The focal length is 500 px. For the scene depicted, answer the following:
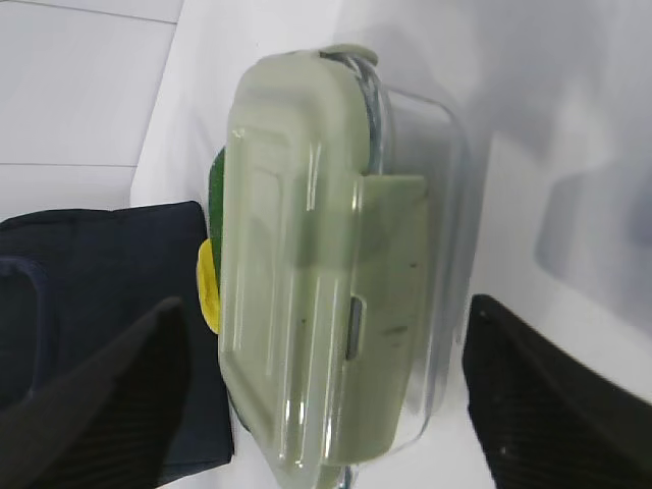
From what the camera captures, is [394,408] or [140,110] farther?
[140,110]

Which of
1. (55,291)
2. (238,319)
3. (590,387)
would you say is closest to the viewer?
(590,387)

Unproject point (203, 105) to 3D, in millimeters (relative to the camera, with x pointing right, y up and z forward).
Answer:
(-119, 115, 477)

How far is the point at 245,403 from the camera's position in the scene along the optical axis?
0.19 m

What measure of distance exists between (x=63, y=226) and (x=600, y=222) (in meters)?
0.42

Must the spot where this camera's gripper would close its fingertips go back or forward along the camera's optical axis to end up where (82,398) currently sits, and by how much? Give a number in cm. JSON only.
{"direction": "back", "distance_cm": 4.5}

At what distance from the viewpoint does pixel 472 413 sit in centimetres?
11.4

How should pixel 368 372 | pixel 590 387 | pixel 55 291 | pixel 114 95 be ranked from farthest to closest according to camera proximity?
1. pixel 114 95
2. pixel 55 291
3. pixel 368 372
4. pixel 590 387

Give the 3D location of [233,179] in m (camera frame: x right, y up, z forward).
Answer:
(-0.037, 0.018, 0.195)

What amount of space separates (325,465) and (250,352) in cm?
5.5

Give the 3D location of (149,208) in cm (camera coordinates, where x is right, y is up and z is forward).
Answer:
(-17.1, 1.7, 47.7)

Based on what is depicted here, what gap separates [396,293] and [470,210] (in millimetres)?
45

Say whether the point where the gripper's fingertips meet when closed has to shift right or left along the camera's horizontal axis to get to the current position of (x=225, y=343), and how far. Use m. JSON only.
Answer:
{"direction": "left", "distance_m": 0.042}

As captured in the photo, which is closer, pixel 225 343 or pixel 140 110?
pixel 225 343

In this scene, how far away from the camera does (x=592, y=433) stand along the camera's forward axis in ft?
0.22

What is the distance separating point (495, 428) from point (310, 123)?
86mm

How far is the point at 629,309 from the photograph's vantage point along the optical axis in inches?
4.79

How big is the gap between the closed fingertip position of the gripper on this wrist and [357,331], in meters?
0.02

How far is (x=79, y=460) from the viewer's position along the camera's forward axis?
2.73 inches

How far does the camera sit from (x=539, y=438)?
3.25 inches

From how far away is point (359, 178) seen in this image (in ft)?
0.42

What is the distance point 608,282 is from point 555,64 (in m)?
0.06

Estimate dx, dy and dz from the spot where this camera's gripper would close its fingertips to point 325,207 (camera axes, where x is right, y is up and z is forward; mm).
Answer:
(0, 30, 12)

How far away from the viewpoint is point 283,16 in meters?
0.30

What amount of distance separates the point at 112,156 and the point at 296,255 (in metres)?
0.81

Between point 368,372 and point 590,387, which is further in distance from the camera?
point 368,372

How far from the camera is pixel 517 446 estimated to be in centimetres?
9.2
